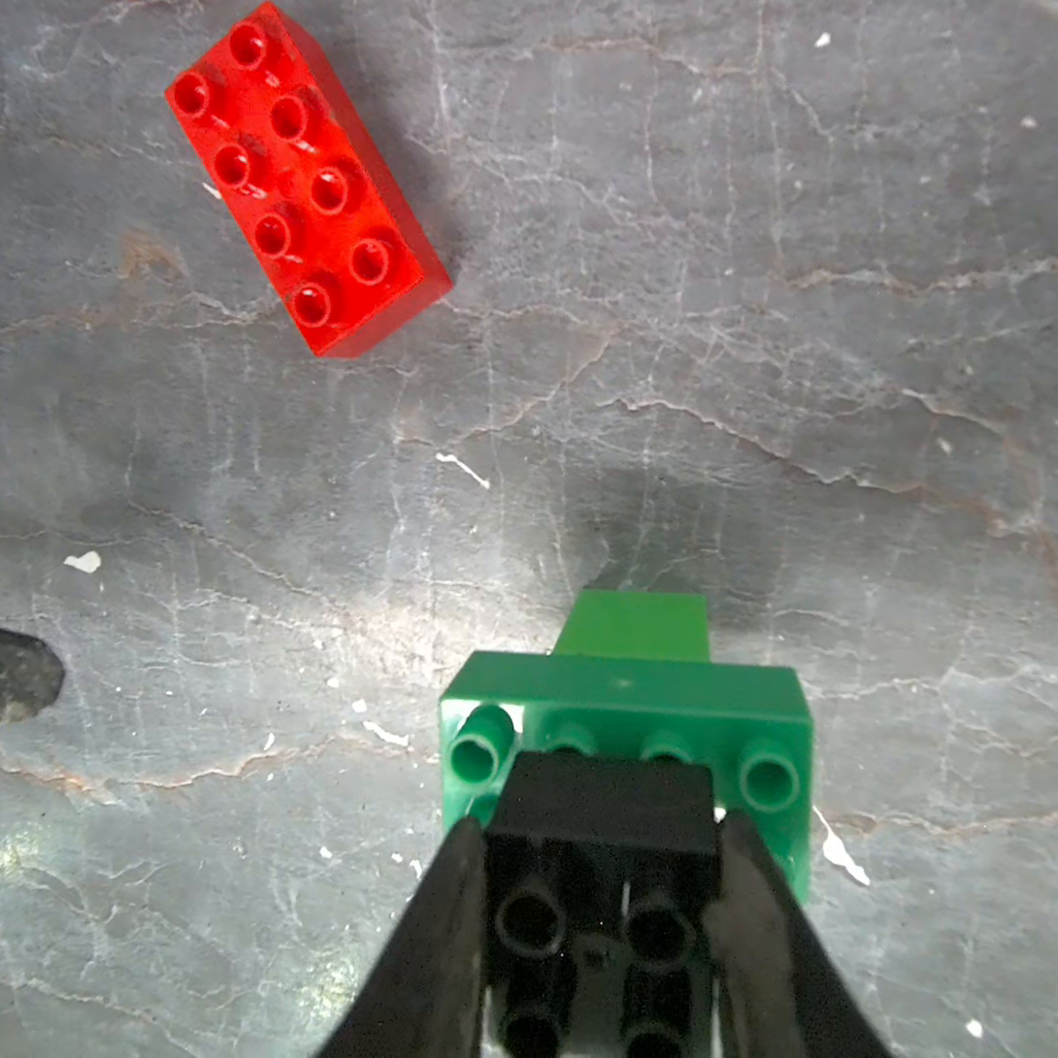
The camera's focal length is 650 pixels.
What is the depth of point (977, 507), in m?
0.152
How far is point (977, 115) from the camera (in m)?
0.141
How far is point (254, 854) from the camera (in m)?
0.193
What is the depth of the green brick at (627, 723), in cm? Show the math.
True size ≈ 6.3 cm
Opposite edges: (447, 688), (811, 760)
Size in pixels = √((811 − 447)² + (760 − 688)²) = 371 px
Depth = focal length × true size ÷ size in pixels = 650 × 6.3 ÷ 371 = 11.0 cm
